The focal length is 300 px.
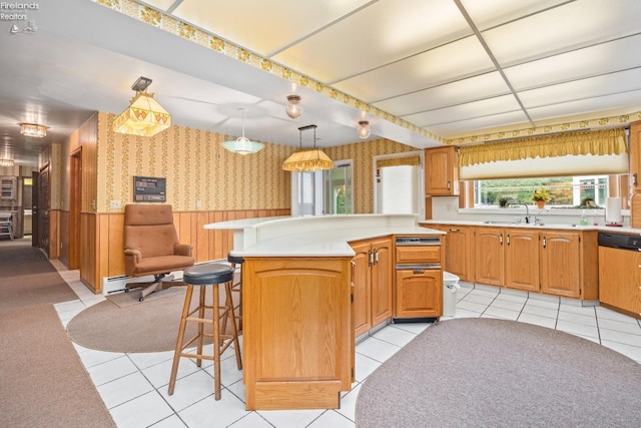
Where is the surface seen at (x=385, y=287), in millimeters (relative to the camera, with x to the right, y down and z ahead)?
(605, 685, 2826)

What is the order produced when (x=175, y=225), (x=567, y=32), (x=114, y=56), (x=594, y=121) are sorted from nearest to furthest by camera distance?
(x=567, y=32)
(x=114, y=56)
(x=594, y=121)
(x=175, y=225)

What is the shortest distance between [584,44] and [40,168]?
10.2 metres

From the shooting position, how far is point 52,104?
3.83 m

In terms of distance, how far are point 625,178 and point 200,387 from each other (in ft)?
17.2

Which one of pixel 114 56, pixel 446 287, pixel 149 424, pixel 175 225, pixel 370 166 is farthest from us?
pixel 370 166

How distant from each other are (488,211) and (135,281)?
5.48 meters

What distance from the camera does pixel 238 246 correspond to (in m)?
2.28

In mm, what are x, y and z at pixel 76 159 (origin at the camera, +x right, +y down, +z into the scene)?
(-4297, -953, 5316)

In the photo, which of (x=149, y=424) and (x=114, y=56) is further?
(x=114, y=56)

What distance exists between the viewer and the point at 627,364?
7.32ft

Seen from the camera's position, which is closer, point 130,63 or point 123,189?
point 130,63

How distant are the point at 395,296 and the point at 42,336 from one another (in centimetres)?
323

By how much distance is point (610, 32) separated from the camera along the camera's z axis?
81.6 inches

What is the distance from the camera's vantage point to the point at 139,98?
286cm

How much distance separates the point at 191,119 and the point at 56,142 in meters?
3.64

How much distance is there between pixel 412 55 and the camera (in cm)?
239

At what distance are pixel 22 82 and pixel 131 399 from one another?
3419 millimetres

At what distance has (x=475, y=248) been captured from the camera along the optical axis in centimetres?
434

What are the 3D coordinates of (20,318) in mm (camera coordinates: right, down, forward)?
(-3106, 1079, 3125)

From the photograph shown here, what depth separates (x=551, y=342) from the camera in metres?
2.61

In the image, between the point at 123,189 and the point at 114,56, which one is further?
the point at 123,189

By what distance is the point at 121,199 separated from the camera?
4320 millimetres
